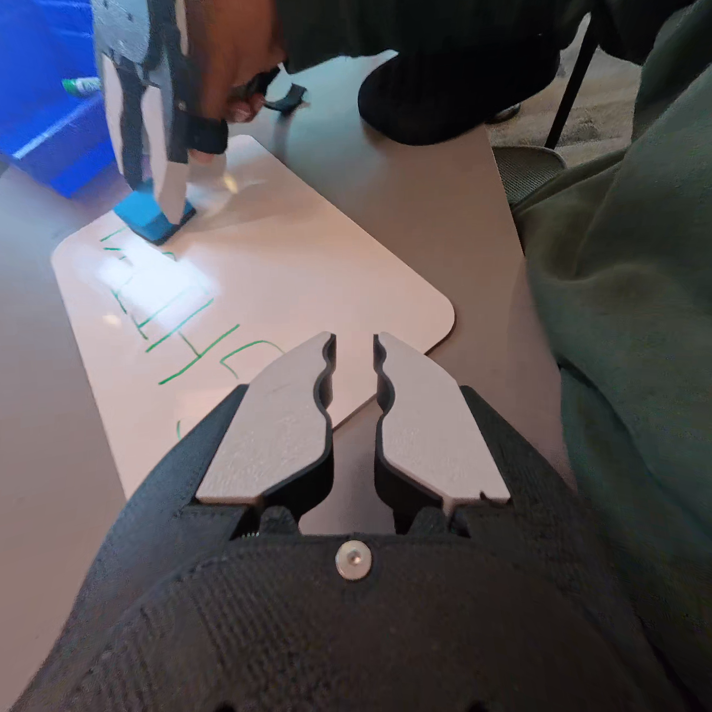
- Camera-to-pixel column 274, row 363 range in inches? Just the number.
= 4.1
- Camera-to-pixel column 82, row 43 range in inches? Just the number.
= 15.8
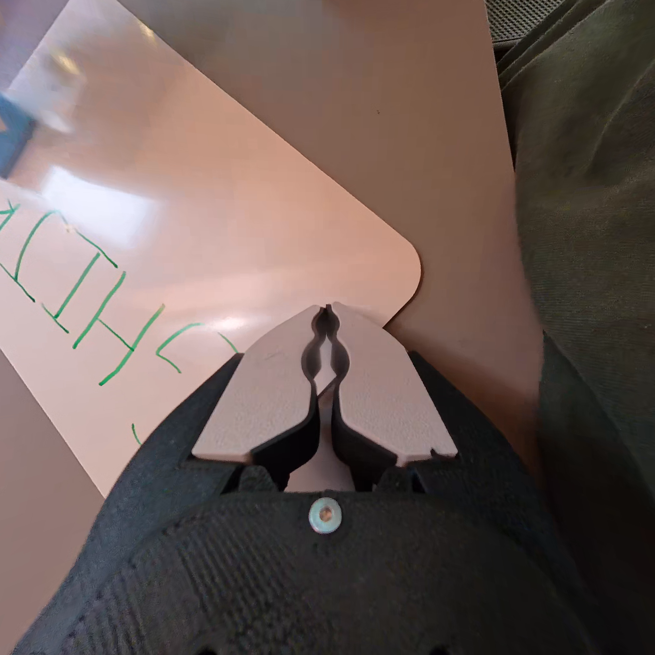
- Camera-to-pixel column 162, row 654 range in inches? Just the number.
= 1.4
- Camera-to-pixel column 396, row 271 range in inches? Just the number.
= 5.6
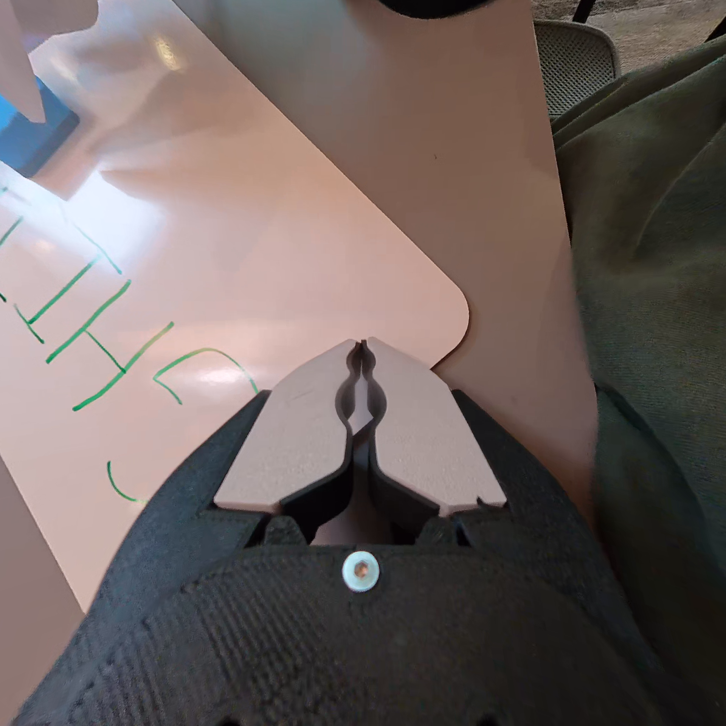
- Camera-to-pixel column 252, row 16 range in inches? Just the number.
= 7.4
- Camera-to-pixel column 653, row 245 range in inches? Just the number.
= 4.6
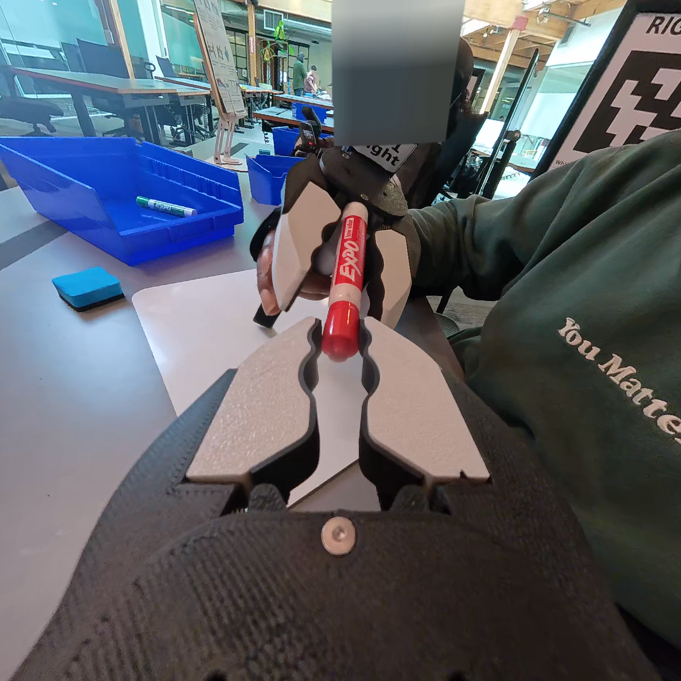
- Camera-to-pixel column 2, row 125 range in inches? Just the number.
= 135.3
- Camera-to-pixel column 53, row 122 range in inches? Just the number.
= 124.0
